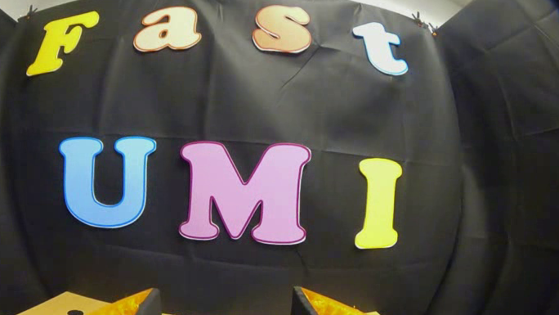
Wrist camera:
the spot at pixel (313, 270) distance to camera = 28.4 inches
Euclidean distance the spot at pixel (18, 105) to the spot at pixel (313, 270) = 47.6 inches
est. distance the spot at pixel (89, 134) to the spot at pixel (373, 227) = 37.4 inches
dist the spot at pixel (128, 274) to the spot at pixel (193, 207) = 13.4 inches
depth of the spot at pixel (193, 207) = 26.6 inches
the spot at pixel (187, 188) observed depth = 27.0 inches
